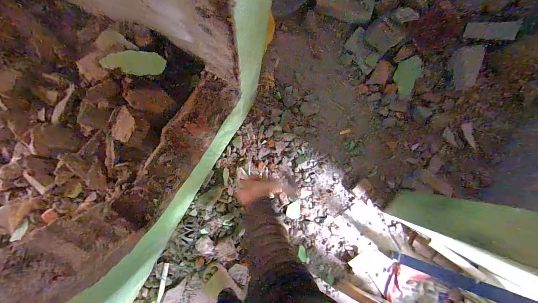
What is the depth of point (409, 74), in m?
1.244
